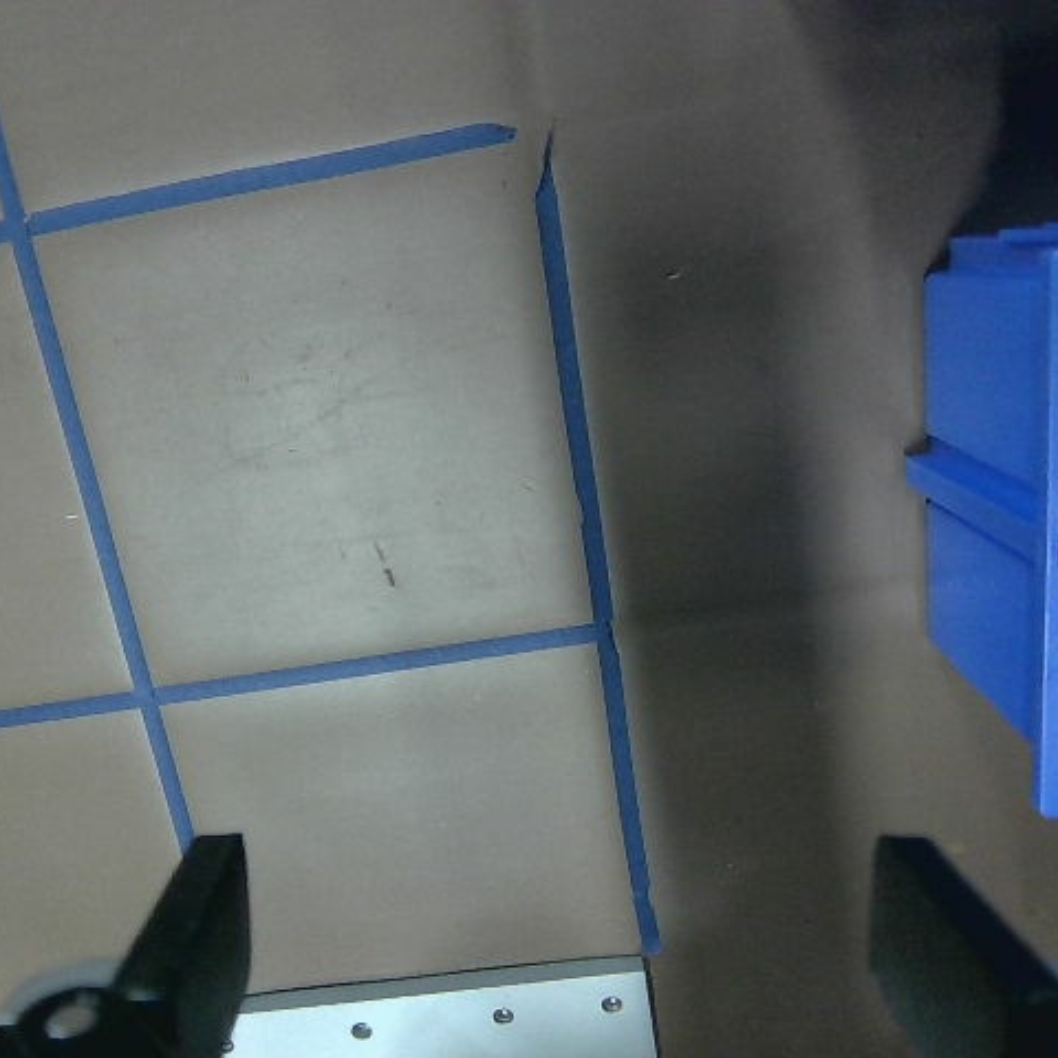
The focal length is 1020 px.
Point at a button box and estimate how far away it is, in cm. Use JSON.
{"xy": [1043, 554], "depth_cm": 34.7}
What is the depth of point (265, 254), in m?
0.469
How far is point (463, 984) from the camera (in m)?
0.569
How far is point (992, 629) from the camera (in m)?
0.417
